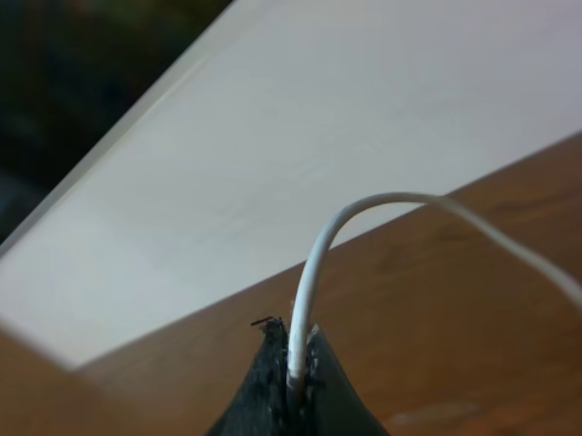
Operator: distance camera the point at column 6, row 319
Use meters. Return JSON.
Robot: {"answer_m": 1.051}
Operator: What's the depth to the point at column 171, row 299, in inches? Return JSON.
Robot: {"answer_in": 33.4}
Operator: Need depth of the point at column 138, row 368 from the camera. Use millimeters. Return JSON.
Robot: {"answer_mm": 847}
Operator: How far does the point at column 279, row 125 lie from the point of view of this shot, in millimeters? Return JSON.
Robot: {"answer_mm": 552}
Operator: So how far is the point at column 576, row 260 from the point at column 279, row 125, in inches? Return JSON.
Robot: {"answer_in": 14.9}
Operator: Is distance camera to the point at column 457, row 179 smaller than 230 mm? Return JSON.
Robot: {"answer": false}
